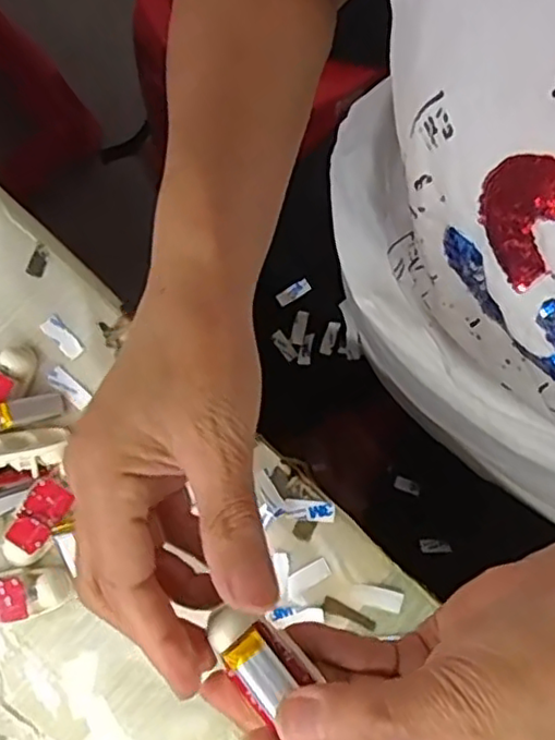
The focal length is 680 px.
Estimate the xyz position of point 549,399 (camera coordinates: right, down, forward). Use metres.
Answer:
(0.140, 0.015, 0.351)

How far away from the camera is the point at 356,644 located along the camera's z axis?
0.263 m

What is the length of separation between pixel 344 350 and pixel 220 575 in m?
0.339

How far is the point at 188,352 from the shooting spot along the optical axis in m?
0.240

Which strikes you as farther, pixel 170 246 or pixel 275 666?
pixel 170 246

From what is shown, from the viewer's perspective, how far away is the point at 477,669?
0.223 metres

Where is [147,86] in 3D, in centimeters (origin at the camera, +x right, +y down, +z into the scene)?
(-19.7, -43.2, 102.4)

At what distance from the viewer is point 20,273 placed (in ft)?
1.273

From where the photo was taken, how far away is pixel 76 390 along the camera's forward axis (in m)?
0.378

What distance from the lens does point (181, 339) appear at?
0.242 metres

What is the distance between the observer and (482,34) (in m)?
0.239

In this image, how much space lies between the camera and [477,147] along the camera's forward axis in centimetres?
26.5

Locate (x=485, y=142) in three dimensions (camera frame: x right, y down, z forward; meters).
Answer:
(0.080, -0.088, 0.261)

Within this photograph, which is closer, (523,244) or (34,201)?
(523,244)

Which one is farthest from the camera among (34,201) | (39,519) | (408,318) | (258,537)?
(34,201)

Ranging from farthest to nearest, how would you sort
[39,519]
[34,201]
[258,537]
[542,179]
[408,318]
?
[34,201] → [408,318] → [39,519] → [542,179] → [258,537]

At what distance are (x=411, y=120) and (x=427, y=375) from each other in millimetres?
195

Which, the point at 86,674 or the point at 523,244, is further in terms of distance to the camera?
the point at 86,674

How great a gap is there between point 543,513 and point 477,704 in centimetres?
32.6

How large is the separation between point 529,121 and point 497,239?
54mm

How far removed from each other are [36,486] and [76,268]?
0.126m

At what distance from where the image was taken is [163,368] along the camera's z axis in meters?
0.237

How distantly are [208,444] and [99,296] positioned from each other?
0.187 meters
